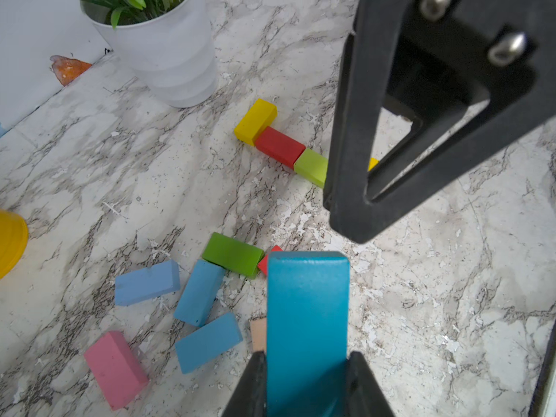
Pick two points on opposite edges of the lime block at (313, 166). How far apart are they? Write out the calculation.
True size ≈ 3.3 cm
Endpoints: (306, 179), (321, 155)
Apparent size = √((321 - 306)² + (179 - 155)²) = 28 px
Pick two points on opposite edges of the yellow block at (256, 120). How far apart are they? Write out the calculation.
True size ≈ 6.4 cm
Endpoints: (241, 141), (270, 103)
Apparent size = √((270 - 241)² + (141 - 103)²) = 48 px
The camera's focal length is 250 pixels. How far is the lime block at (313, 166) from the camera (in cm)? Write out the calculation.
Depth = focal length · true size / apparent size = 250 · 3.3 / 28 = 29.5 cm
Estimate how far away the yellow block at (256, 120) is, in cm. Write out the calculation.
Depth = focal length · true size / apparent size = 250 · 6.4 / 48 = 33.3 cm
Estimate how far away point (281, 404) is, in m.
0.082
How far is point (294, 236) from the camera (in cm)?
28.2
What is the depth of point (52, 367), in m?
0.244
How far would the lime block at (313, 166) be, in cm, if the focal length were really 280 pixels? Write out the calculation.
Depth = focal length · true size / apparent size = 280 · 3.3 / 28 = 33.0 cm
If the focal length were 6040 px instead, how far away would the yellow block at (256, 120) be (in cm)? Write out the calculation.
Depth = focal length · true size / apparent size = 6040 · 6.4 / 48 = 805.3 cm
